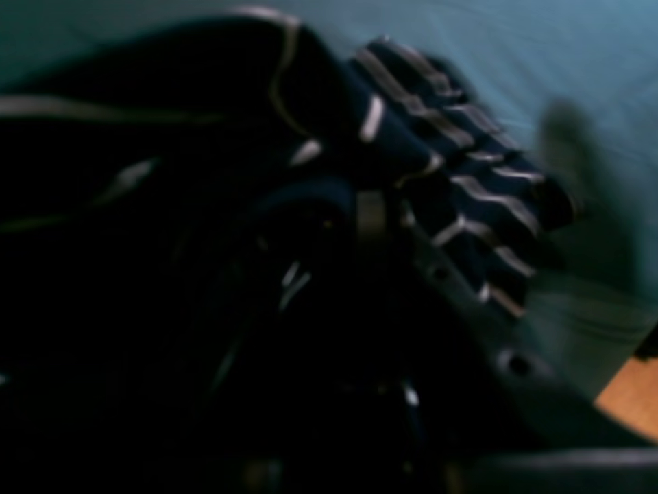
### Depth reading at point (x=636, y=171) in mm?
331 mm

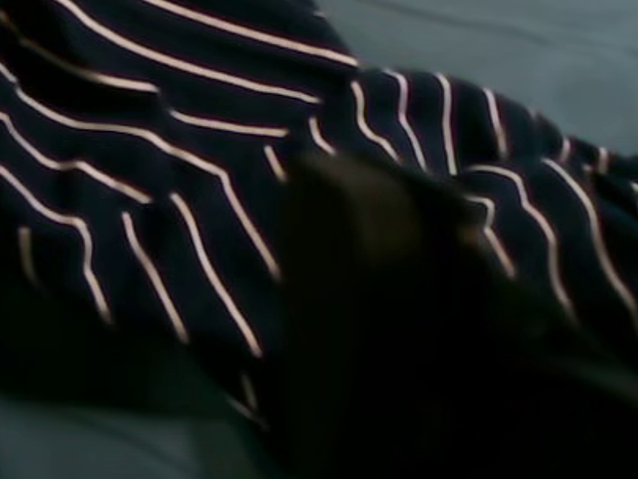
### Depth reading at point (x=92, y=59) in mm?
363 mm

